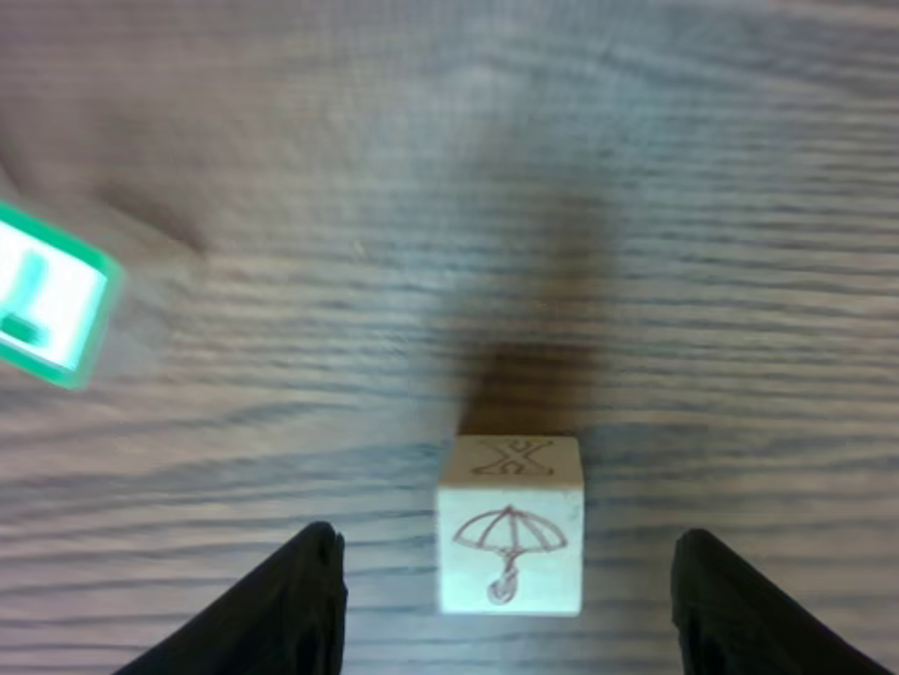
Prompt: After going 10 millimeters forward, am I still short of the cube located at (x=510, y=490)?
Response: yes

